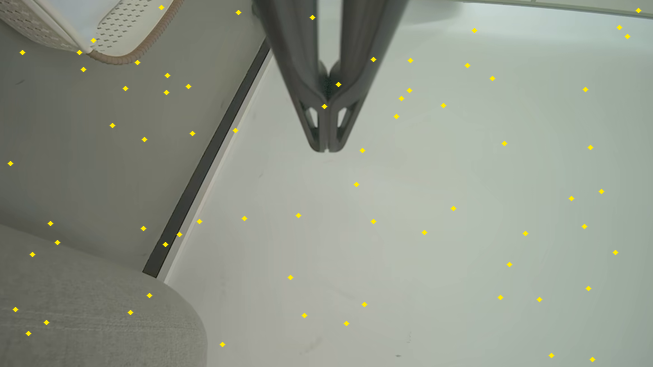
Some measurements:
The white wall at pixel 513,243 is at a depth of 24.3 in.
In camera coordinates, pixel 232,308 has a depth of 23.6 in.
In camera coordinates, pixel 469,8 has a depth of 39.6 in.
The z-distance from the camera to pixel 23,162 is 15.0 in.
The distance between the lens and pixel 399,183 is 27.6 in.
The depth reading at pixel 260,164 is 29.6 in.
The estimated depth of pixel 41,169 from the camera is 16.0 in.
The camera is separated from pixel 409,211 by 26.3 in.
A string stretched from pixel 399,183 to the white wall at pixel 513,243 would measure 11.1 in.
